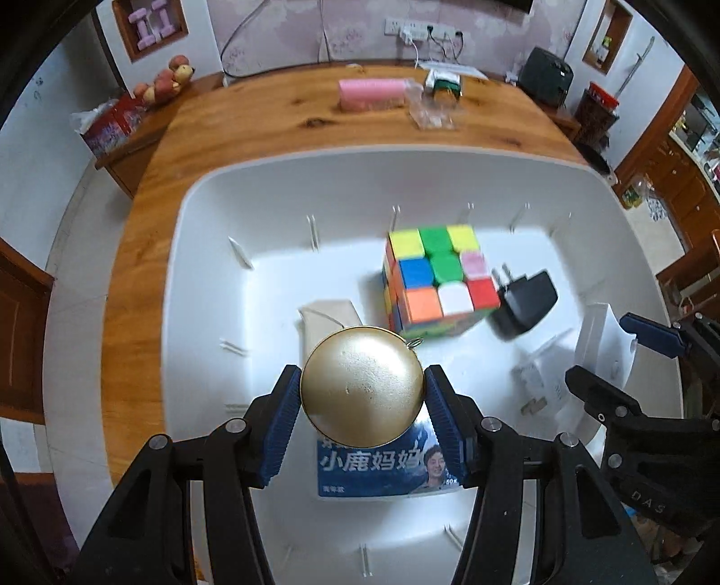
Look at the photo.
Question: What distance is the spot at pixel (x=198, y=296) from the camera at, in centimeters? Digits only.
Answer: 11.9

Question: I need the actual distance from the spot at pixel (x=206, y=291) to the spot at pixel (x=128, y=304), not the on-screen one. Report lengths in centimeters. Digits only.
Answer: 14.3

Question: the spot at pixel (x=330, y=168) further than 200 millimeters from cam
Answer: no

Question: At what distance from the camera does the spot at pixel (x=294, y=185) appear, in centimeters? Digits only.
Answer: 14.7

